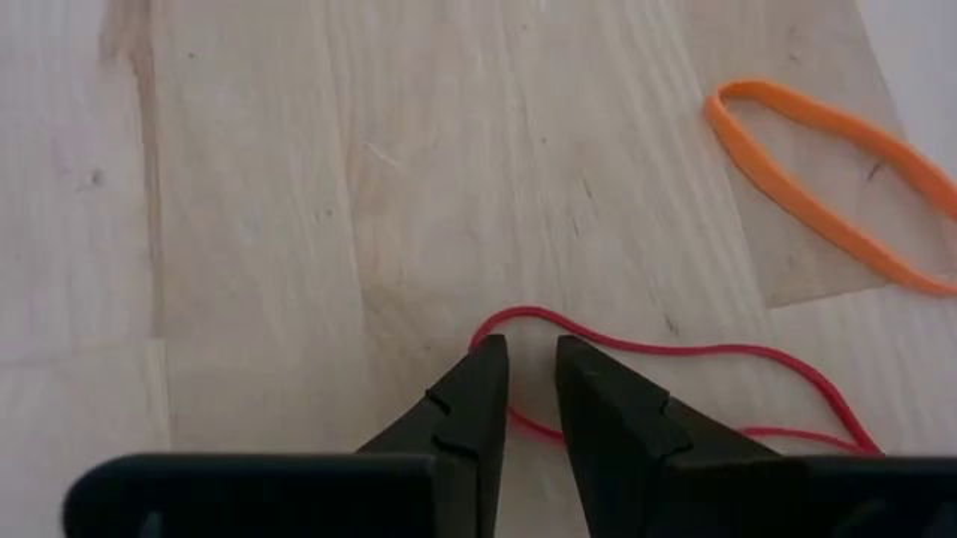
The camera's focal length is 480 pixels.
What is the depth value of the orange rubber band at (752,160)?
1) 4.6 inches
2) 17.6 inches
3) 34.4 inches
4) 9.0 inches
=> 1
